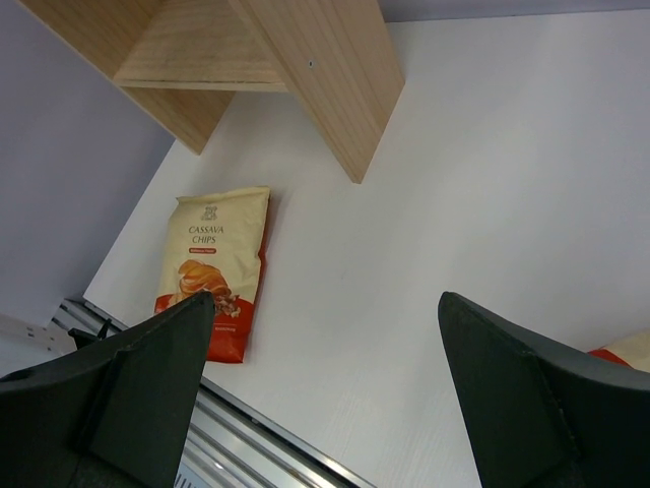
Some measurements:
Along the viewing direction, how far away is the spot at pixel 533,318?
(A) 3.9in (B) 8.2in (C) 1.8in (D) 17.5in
(D)

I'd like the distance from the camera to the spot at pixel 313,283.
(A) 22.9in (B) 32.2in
(A)

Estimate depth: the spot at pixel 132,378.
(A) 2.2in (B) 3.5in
(B)

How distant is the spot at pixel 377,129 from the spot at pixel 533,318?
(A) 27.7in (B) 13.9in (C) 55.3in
(B)

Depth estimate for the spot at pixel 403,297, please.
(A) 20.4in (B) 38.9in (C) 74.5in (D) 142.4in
(A)

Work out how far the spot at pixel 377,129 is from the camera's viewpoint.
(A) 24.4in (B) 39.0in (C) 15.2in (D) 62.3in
(A)

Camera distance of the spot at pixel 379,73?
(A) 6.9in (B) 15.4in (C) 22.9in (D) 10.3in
(C)

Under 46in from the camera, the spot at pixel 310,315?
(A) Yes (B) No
(A)

